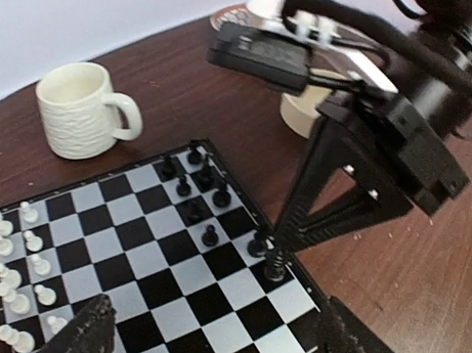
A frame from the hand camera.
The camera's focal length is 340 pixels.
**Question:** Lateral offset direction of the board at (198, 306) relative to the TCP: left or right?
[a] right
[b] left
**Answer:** b

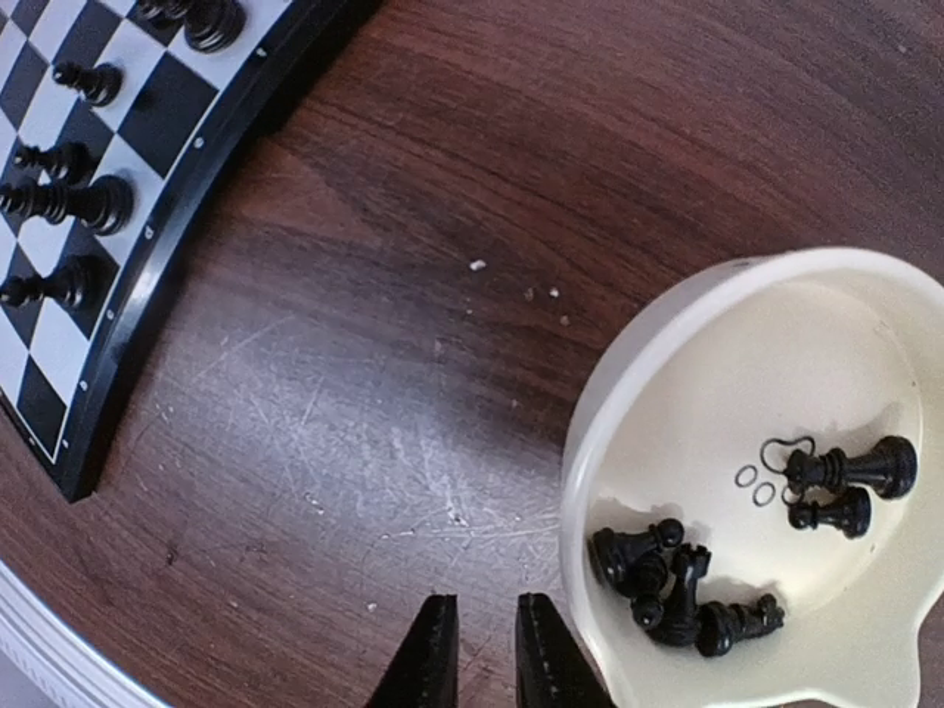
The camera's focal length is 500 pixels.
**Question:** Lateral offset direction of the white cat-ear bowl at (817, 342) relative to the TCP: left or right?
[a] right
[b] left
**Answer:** a

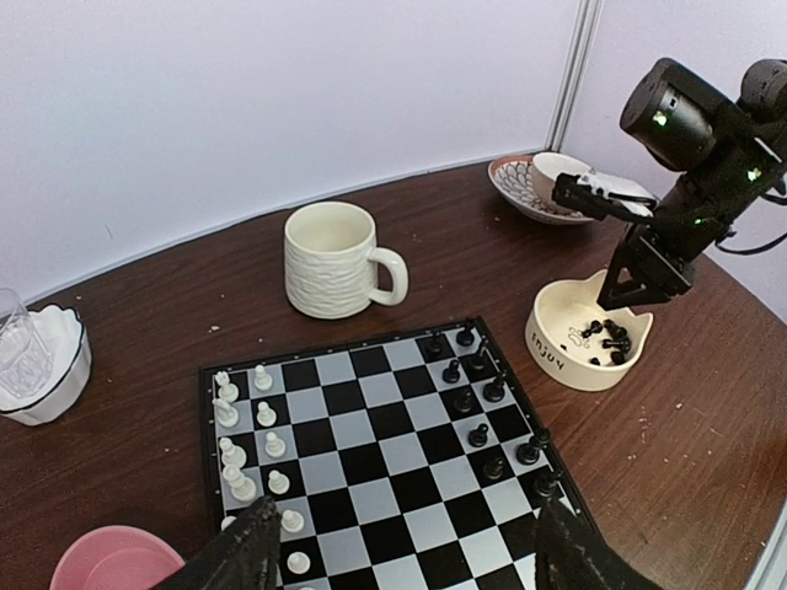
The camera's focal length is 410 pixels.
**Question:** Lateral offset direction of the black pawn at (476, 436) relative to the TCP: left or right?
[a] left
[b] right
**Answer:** b

